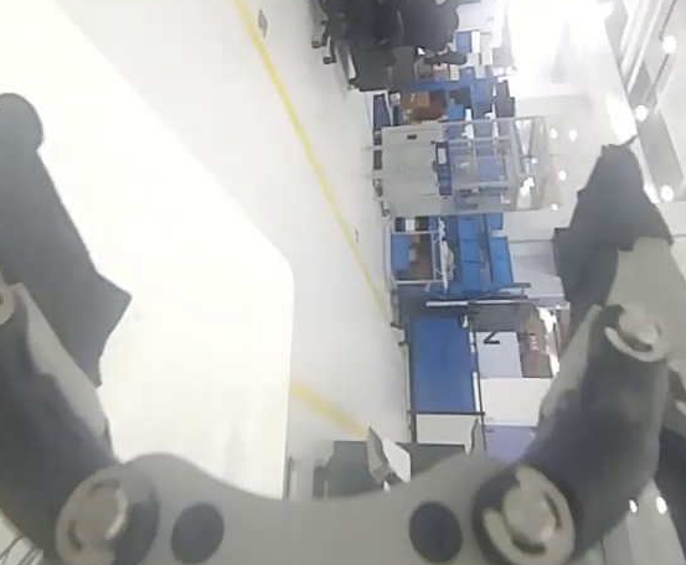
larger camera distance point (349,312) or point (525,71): point (525,71)
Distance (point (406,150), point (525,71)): 163cm
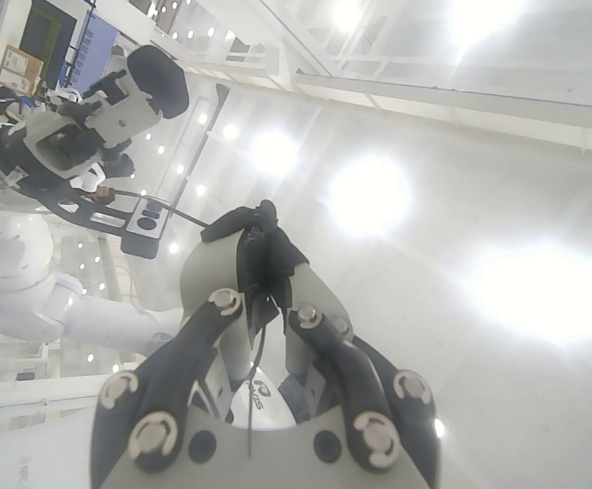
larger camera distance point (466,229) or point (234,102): point (234,102)
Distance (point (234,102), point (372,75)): 310cm
